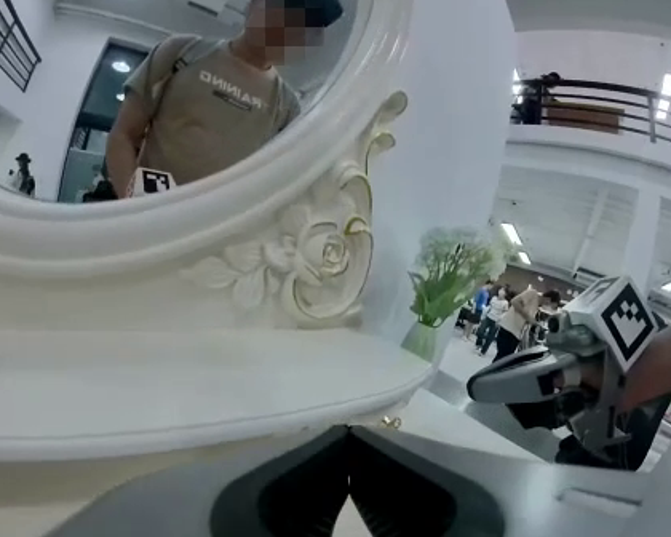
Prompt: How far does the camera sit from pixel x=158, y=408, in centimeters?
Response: 10.5 cm.

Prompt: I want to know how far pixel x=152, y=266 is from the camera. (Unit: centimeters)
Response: 16.7 cm.

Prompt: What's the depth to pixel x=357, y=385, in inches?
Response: 7.5 in.

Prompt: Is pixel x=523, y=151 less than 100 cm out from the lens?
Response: No.

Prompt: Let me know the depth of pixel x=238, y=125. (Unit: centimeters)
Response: 21.3 cm.

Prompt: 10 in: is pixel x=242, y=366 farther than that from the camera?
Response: No.

